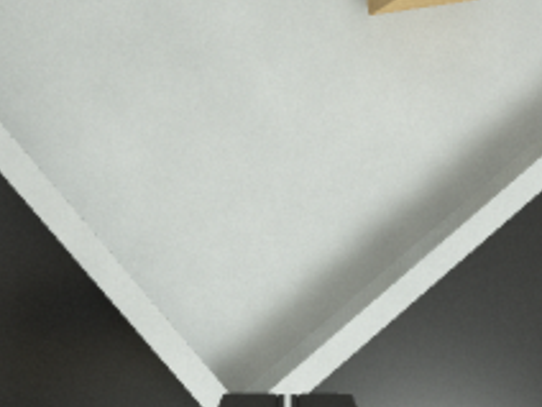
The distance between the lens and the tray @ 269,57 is 24.2 centimetres.
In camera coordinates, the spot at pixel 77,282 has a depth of 23.4 centimetres.
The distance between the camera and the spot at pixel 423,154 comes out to 25.3 centimetres.
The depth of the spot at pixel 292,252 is 24.4 centimetres.
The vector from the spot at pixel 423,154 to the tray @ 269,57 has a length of 5.2 centimetres.
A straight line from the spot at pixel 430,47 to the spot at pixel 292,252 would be 7.1 centimetres long.
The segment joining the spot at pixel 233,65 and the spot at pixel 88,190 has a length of 5.2 centimetres.
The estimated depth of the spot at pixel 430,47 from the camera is 25.3 centimetres.
